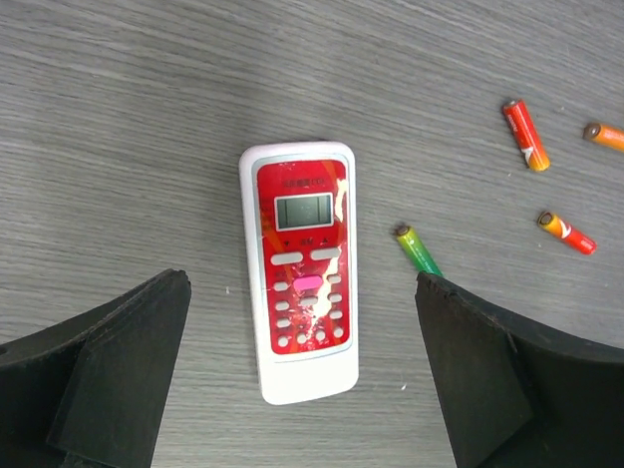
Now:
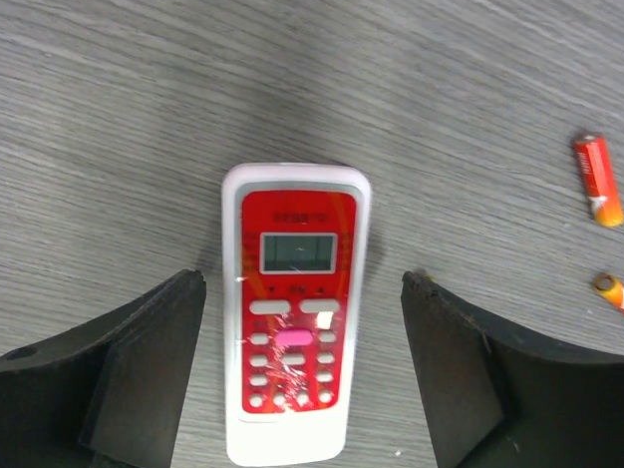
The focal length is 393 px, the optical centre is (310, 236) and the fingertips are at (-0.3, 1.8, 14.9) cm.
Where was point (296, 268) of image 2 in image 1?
[303, 224]
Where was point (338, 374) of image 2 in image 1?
[347, 311]
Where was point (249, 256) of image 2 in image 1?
[267, 218]
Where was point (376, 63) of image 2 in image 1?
[345, 61]
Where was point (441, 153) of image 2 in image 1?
[403, 125]
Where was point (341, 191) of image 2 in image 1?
[332, 158]
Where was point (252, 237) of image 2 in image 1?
[267, 202]
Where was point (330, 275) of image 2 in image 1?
[330, 227]
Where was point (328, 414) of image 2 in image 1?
[342, 349]
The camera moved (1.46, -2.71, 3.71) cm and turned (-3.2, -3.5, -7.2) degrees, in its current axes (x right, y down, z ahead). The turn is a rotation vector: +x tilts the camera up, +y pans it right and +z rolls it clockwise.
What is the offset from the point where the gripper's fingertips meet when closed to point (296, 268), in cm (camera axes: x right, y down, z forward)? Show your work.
Same point in image 1: (303, 224)
Lens distortion: small
Corrected for the turn = (303, 224) rotated by (3.2, 3.5, 7.2) degrees = (330, 203)
Shift in y = 203 - 268 = -65 px
Pixels from centre = 203 - 236 = -33 px
Depth = (focal length * move down - pixels from centre * move ahead) / shift = (393 * (-2.71) - (-33) * 3.71) / (-65) = (-1065.03 - (-122.43)) / (-65) = -942.6 / (-65) = 14.5 cm
Right of the camera = (x - centre x) * depth / focal length = (296 - 310) * 14.5 / 393 = -0.5 cm
Down from the camera = (y - centre y) * depth / focal length = (268 - 236) * 14.5 / 393 = 1.2 cm
Offset = (right, down, depth) - fingertips = (-0.5, 1.2, 14.5) - (-0.3, 1.8, 14.9) = (-0.2, -0.6, -0.4) cm
Between the fingers? yes
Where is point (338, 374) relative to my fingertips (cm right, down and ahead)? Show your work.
Same point in image 1: (347, 311)
Lens distortion: small
Corrected for the turn = (347, 311) rotated by (3.2, 3.5, 7.2) degrees = (363, 294)
Shift in y = 294 - 374 = -80 px
Pixels from centre = 294 - 236 = 58 px
Depth = (focal length * move down - pixels from centre * move ahead) / shift = (393 * (-2.71) - 58 * 3.71) / (-80) = (-1065.03 - 215.18) / (-80) = -1280.21 / (-80) = 16.0 cm
Right of the camera = (x - centre x) * depth / focal length = (338 - 310) * 16.0 / 393 = 1.1 cm
Down from the camera = (y - centre y) * depth / focal length = (374 - 236) * 16.0 / 393 = 5.6 cm
Offset = (right, down, depth) - fingertips = (1.1, 5.6, 16.0) - (-0.3, 1.8, 14.9) = (1.4, 3.8, 1.1) cm
Between the fingers? no
